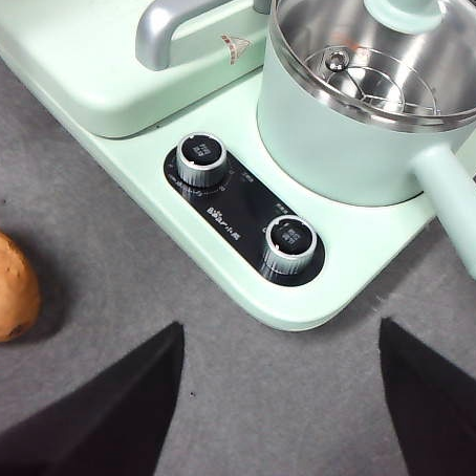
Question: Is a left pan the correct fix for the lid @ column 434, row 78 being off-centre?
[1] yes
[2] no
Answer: [2]

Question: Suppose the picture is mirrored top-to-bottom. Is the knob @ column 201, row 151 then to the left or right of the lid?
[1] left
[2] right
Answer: [1]

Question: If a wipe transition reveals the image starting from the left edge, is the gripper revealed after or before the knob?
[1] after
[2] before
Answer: [1]

